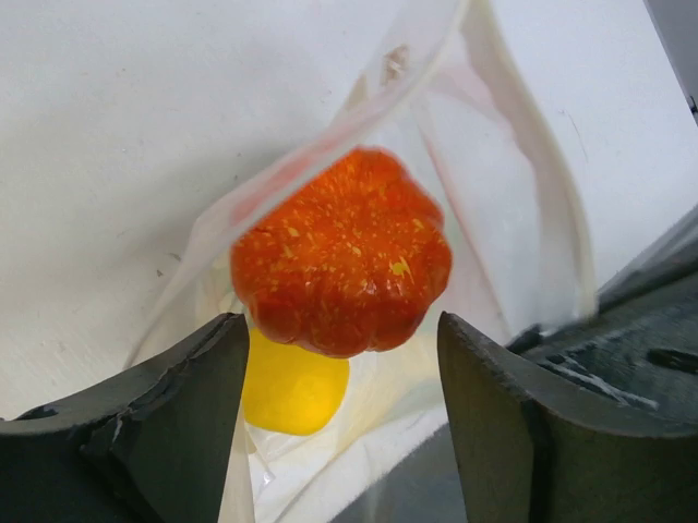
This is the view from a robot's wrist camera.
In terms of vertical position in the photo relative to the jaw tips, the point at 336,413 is further down.
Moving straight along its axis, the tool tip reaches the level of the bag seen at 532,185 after 0.242 metres.
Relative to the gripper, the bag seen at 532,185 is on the right.
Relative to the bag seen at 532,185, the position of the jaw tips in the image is lower.
